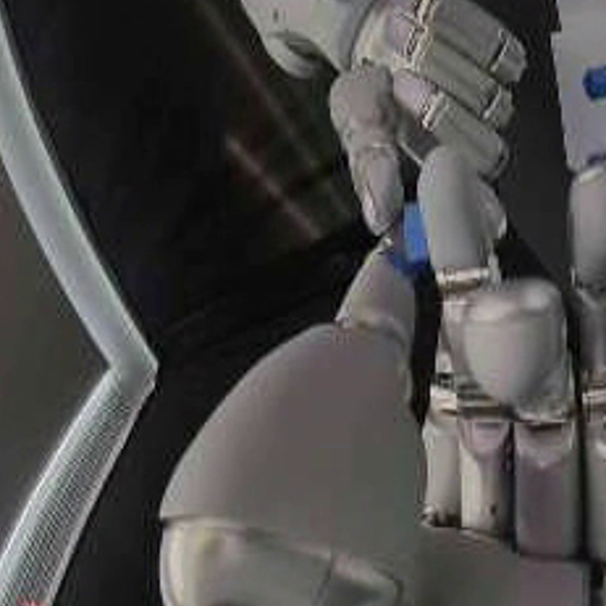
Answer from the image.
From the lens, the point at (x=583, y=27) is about 0.181 metres away.
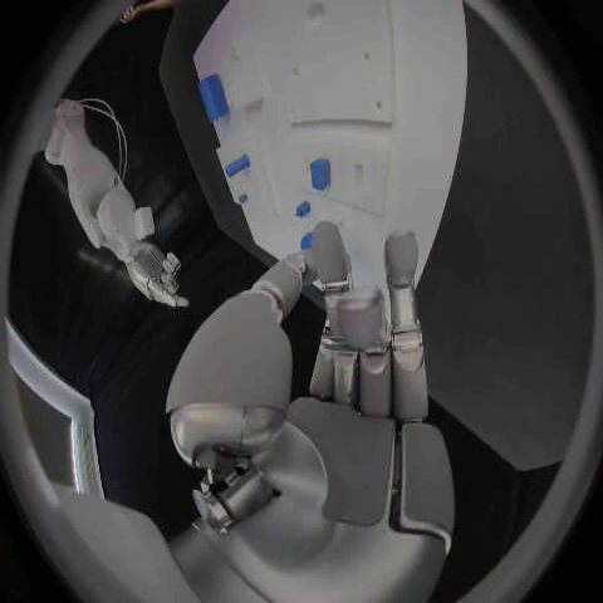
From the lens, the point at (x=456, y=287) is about 0.127 metres away.
